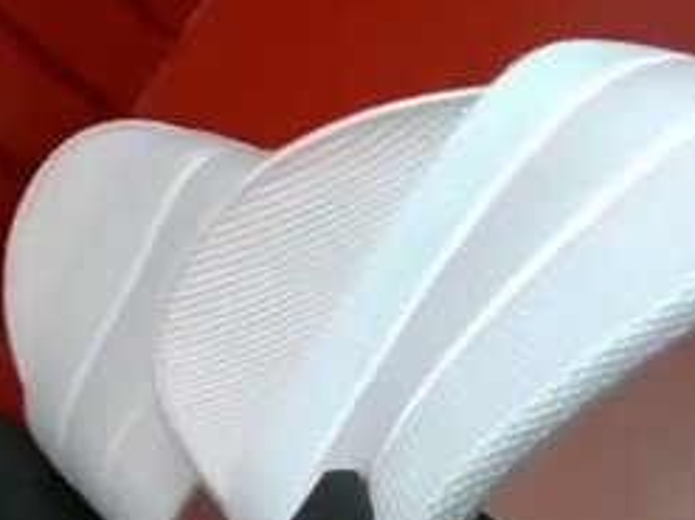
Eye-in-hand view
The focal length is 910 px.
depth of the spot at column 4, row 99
Approximately 26.1 centimetres.

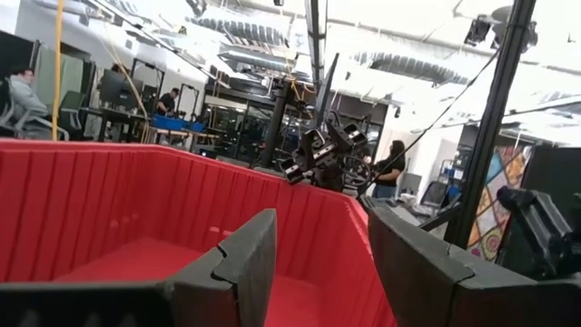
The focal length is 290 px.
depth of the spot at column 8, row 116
Approximately 357.3 centimetres.

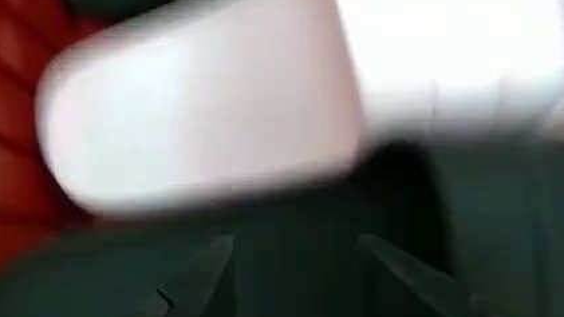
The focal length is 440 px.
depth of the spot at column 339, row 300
Approximately 15.2 centimetres.

